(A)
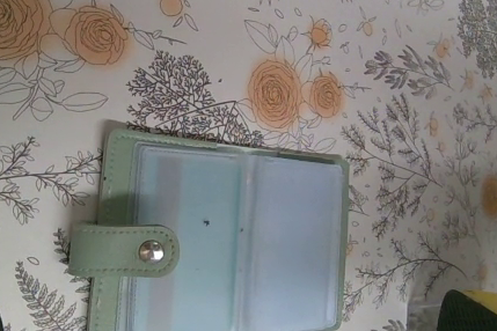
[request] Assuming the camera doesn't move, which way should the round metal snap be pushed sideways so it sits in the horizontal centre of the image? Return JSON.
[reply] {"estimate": "right"}
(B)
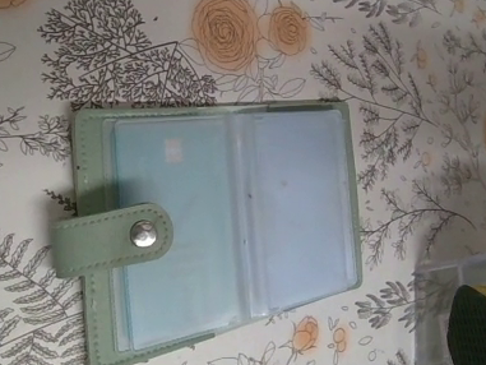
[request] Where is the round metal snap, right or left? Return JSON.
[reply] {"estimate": "left"}
